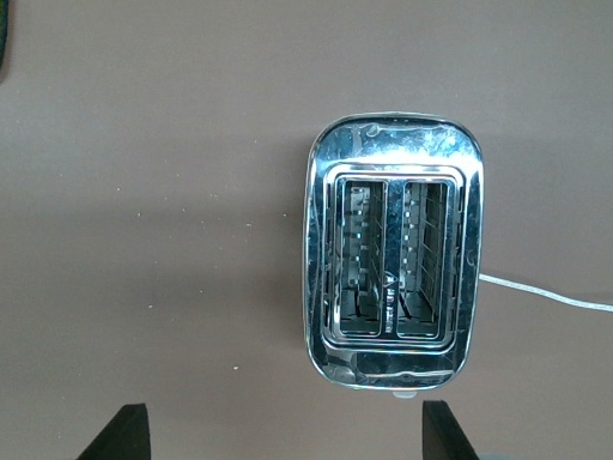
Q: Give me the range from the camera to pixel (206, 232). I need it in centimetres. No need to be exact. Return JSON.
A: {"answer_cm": 60}
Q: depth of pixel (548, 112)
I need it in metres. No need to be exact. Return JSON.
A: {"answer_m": 0.54}
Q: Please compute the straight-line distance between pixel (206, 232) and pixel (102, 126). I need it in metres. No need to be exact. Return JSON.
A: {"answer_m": 0.19}
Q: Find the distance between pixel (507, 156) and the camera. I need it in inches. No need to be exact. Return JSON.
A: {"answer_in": 22}
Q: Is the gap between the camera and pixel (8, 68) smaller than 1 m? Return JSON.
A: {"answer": true}
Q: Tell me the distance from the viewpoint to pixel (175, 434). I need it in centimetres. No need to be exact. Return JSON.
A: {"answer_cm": 64}
